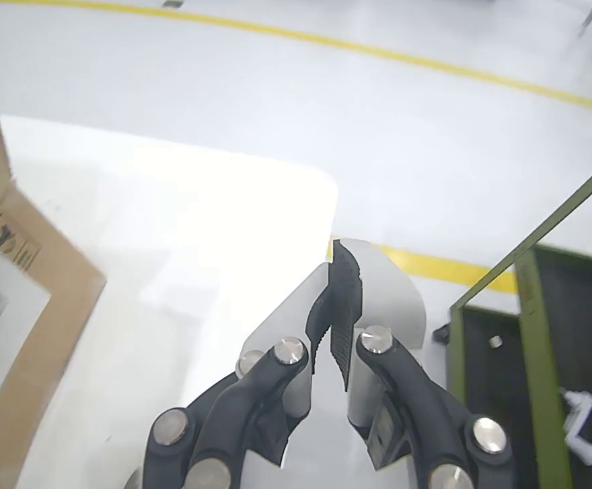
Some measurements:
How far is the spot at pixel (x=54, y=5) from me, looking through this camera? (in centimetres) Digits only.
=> 210.3
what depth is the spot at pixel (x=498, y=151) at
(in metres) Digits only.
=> 1.508
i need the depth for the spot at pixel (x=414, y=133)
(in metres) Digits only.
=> 1.555
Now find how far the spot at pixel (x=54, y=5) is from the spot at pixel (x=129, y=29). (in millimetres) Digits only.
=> 614
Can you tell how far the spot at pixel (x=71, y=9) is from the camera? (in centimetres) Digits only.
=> 207.0
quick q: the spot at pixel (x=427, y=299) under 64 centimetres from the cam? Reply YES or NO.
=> NO
